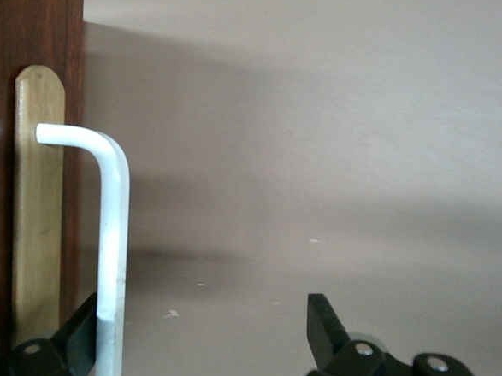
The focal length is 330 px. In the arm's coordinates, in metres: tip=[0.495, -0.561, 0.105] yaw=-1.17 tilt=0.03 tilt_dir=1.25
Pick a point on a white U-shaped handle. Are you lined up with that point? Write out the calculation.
White U-shaped handle: pixel (109, 155)
Going straight down, the gripper lands at: (221, 252)
Error right in the picture ≈ -0.034 m
Error up in the picture ≈ 0.076 m
Picture right, in the arm's axes = (cos(yaw), sin(yaw)) = (cos(-1.17), sin(-1.17)) = (0.390, -0.921)
Picture up, in the arm's axes = (-sin(yaw), cos(yaw)) = (0.921, 0.390)
Move = error right × picture right + error up × picture up = -0.034 × (0.390, -0.921) + 0.076 × (0.921, 0.390) = (0.057, 0.061) m
New position = tip + move = (0.495, -0.561) + (0.057, 0.061) = (0.552, -0.500) m
Distance to move = √(0.057² + 0.061²) = 0.083 m
Lined up (within 0.02 m)? 0.083 ≥ 0.02, so no
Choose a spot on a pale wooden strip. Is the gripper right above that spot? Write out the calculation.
Pale wooden strip: pixel (38, 88)
Going straight down, the gripper lands at: (221, 252)
Error right in the picture ≈ -0.066 m
Error up in the picture ≈ 0.105 m
Picture right, in the arm's axes = (cos(yaw), sin(yaw)) = (cos(-1.17), sin(-1.17)) = (0.390, -0.921)
Picture up, in the arm's axes = (-sin(yaw), cos(yaw)) = (0.921, 0.390)
Move = error right × picture right + error up × picture up = -0.066 × (0.390, -0.921) + 0.105 × (0.921, 0.390) = (0.071, 0.102) m
New position = tip + move = (0.495, -0.561) + (0.071, 0.102) = (0.566, -0.459) m
Distance to move = √(0.071² + 0.102²) = 0.124 m
Lined up (within 0.02 m)? 0.124 ≥ 0.02, so no
